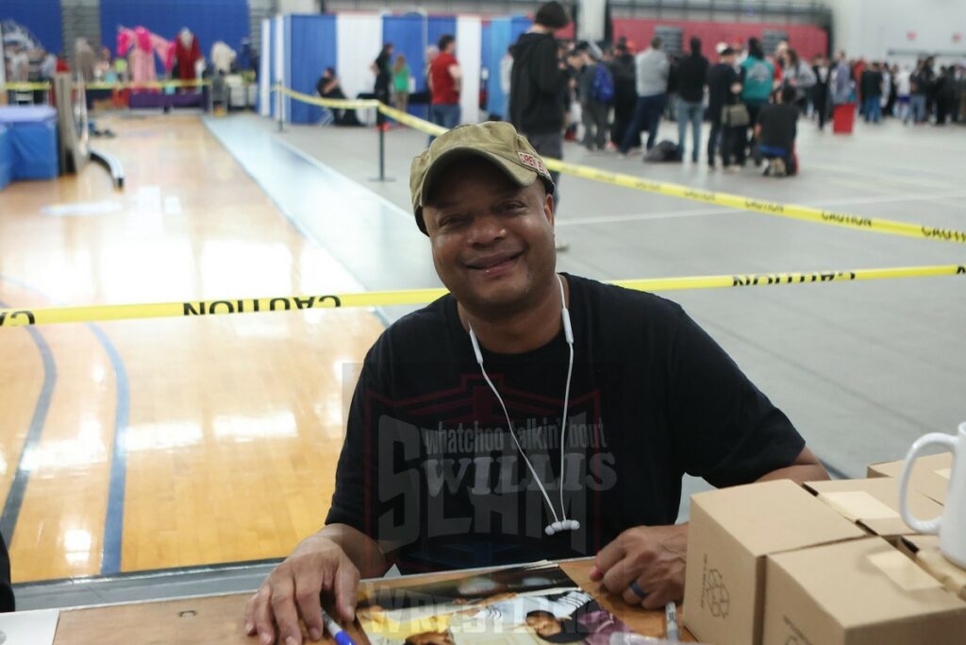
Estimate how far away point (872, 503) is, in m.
1.160
